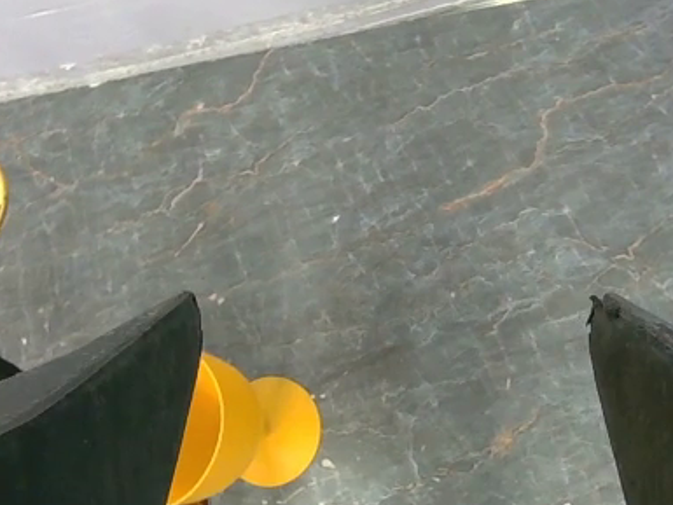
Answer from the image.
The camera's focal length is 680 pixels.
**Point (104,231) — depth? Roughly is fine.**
57 centimeters

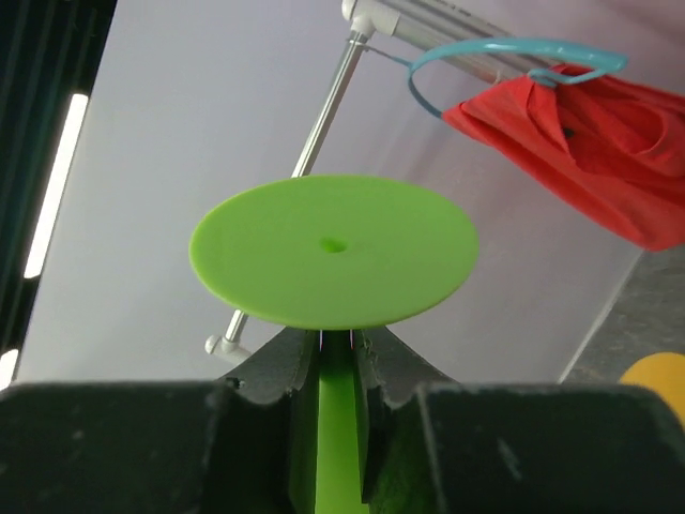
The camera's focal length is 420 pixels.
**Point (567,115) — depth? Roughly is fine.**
35 centimeters

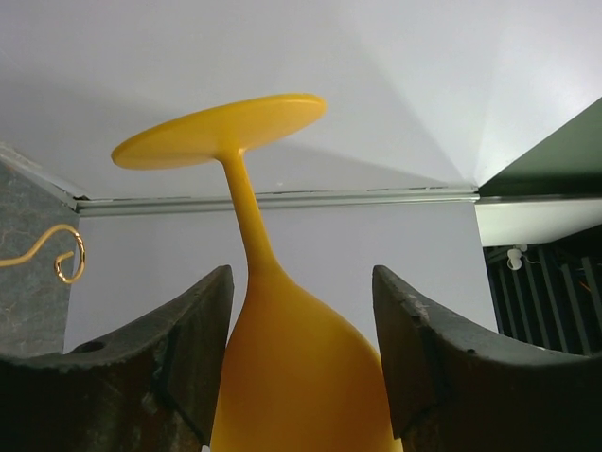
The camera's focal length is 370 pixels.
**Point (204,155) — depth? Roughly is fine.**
14 centimeters

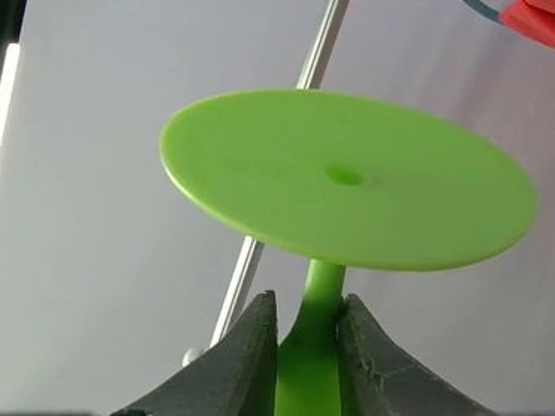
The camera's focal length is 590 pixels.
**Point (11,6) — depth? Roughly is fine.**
255 centimeters

